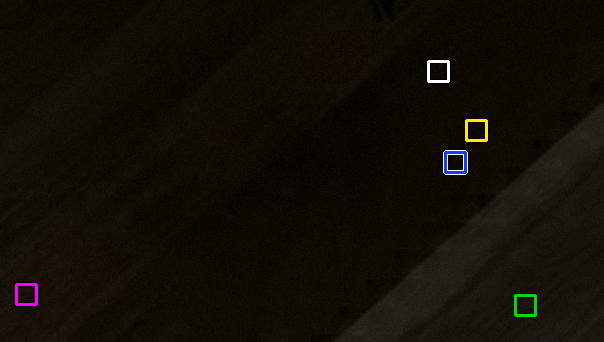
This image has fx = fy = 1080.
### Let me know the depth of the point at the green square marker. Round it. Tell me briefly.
Close to 0.43 meters.

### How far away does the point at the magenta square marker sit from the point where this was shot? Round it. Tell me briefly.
Maybe 0.44 meters.

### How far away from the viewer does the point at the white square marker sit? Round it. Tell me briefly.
Depth: 0.45 meters.

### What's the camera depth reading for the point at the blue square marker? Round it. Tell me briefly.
0.44 meters.

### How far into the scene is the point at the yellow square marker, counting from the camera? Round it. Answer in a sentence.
The depth is 0.44 meters.

